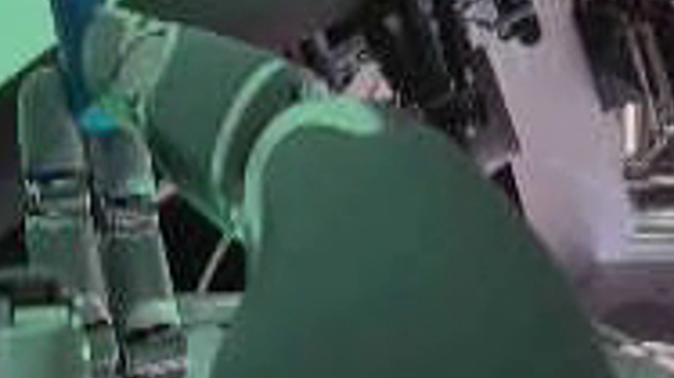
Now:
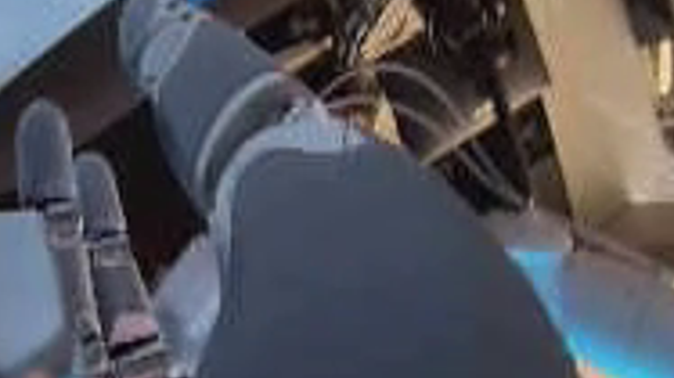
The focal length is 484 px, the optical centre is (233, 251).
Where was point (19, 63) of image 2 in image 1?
out of view
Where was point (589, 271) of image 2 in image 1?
hidden
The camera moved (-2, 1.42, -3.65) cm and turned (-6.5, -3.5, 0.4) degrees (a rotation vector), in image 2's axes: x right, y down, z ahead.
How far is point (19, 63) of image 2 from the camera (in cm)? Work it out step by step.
In image 1: out of view, so can't triangulate
Estimated depth: about 25.0 cm
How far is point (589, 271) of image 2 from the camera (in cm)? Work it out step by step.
In image 1: hidden, so can't triangulate
Estimated depth: about 41.2 cm
